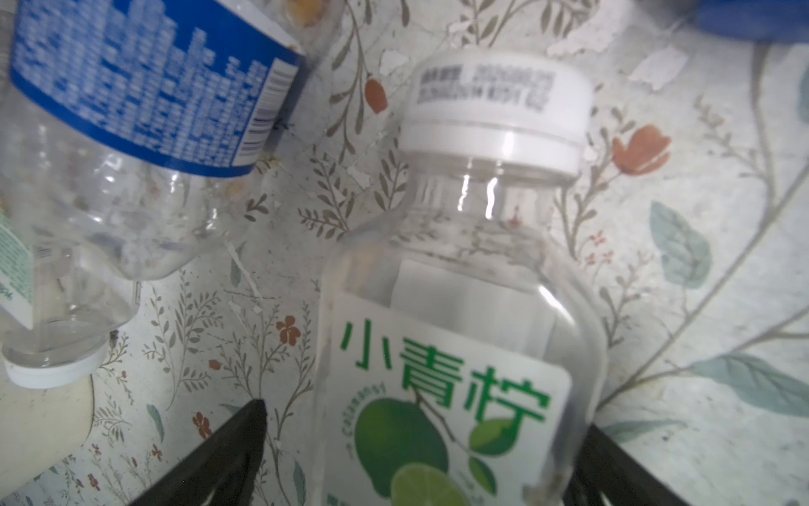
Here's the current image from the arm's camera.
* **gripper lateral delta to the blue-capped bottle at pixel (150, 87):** 5.8 centimetres left
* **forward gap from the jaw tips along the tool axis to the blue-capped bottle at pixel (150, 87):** 1.2 centimetres
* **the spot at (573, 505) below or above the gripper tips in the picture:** below
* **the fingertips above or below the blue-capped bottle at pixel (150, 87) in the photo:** below
